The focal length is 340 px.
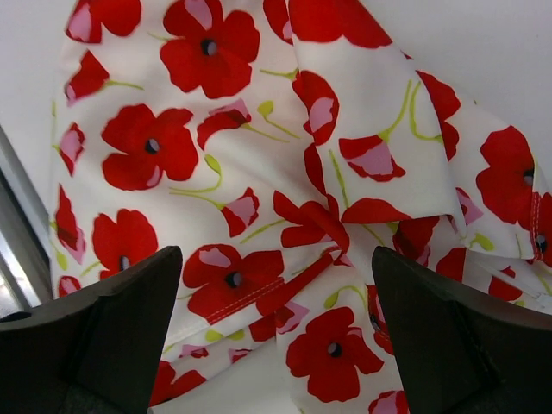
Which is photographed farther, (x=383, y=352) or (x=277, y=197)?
(x=383, y=352)

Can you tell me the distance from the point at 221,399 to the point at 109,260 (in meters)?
0.149

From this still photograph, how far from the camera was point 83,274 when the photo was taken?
218 millimetres

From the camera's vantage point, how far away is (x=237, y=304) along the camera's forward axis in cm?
19.9

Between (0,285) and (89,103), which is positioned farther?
(0,285)

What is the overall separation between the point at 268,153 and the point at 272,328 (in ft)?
0.425

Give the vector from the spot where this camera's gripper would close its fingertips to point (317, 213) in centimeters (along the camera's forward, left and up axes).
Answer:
(1.7, -2.1, 1.8)

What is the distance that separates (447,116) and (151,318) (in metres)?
0.178

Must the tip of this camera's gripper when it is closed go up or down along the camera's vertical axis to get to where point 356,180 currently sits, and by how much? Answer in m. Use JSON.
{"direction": "up", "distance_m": 0.032}

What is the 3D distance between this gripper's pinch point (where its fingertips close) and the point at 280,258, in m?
0.047

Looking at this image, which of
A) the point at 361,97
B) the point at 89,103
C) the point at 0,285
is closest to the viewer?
the point at 361,97

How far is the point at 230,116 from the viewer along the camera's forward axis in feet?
0.652

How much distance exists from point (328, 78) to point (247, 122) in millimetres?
64

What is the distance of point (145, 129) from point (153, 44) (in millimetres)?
51

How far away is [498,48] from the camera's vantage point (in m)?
0.206

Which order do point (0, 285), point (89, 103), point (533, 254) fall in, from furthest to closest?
1. point (0, 285)
2. point (89, 103)
3. point (533, 254)

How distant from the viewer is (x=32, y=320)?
0.232 ft

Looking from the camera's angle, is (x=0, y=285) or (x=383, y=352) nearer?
(x=383, y=352)

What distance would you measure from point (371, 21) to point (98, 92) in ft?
0.526

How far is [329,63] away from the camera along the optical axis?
0.479 ft

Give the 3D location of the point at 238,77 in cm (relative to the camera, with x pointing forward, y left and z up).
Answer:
(20.9, 2.5, 8.3)

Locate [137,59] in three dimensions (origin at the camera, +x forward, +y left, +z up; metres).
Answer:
(0.205, 0.087, 0.093)

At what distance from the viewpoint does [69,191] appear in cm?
20.7

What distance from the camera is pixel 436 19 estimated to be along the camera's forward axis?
0.673 ft

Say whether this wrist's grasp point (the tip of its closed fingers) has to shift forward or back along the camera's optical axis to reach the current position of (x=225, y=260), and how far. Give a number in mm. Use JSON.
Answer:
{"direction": "forward", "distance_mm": 36}

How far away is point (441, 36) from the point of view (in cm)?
20.7

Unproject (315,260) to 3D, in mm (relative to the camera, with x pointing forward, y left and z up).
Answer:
(209, -22, -31)
